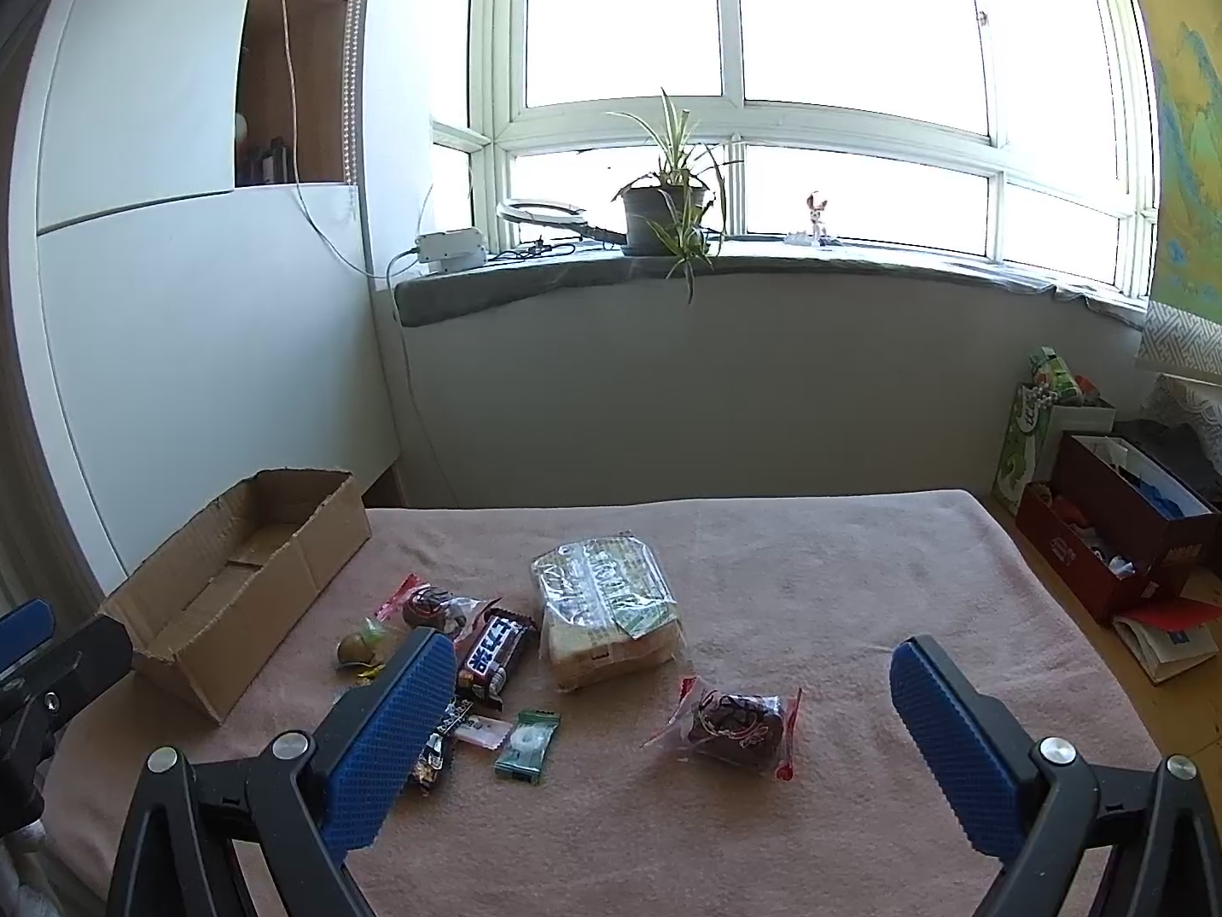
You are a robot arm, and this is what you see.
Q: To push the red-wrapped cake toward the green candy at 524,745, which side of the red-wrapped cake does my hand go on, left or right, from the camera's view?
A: right
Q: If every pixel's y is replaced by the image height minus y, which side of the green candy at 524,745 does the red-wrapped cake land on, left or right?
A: right
